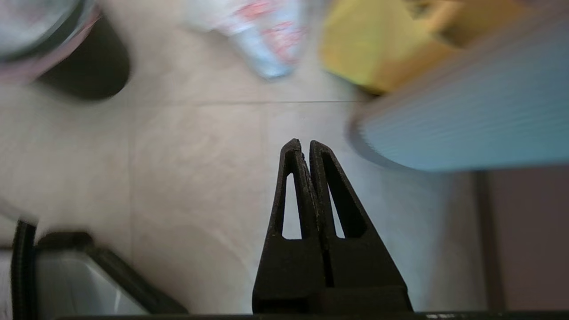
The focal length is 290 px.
line length the full trash bag located at x=262, y=39 to the bin located at x=84, y=66 = 339 millimeters.
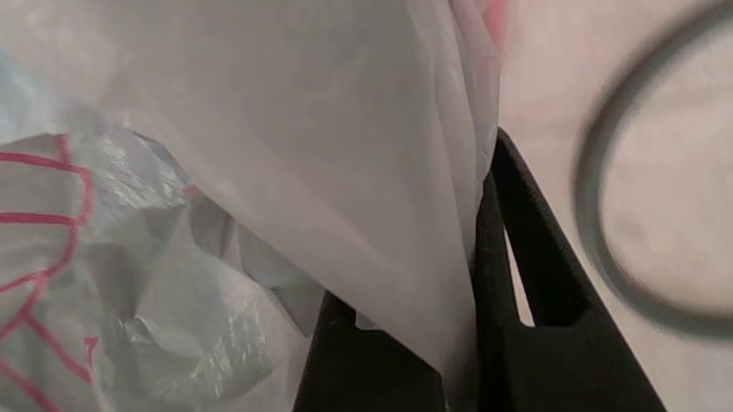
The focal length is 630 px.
line length the surface at x=655, y=79 to the surface at x=635, y=97 = 15 millimeters.
